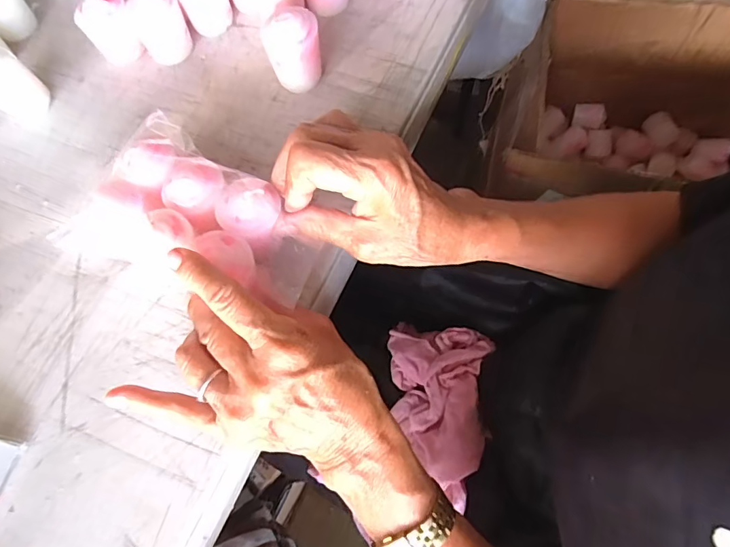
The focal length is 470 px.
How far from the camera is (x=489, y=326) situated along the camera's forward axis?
455 mm

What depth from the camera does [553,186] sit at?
55.8 cm

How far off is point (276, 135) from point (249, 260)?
0.394ft

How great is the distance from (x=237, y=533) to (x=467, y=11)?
1.888ft

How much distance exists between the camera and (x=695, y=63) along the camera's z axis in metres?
0.662

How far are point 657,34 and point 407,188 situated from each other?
582mm

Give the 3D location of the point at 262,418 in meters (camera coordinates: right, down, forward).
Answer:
(-0.049, 0.070, 0.224)

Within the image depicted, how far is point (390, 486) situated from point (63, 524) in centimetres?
17.9

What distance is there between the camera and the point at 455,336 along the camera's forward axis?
0.436 metres

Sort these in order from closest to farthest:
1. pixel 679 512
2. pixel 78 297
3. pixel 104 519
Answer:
pixel 679 512 < pixel 104 519 < pixel 78 297

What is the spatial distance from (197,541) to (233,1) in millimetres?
387

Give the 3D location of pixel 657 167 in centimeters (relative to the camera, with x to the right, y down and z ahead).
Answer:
(45.1, -16.3, 75.7)

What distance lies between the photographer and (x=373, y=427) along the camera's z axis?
0.250 metres

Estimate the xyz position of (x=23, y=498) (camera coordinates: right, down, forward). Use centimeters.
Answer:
(-19.2, 12.7, 25.6)

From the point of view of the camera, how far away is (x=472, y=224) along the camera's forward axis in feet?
0.921

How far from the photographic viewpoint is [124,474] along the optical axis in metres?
0.258

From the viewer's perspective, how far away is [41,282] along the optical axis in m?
0.307

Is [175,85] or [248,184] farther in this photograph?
[175,85]

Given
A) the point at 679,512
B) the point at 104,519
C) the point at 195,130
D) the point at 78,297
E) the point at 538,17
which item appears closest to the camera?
the point at 679,512

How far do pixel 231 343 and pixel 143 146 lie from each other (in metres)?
0.138

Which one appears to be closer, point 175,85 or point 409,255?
point 409,255

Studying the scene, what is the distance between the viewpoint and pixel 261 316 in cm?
22.7

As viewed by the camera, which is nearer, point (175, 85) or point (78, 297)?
point (78, 297)
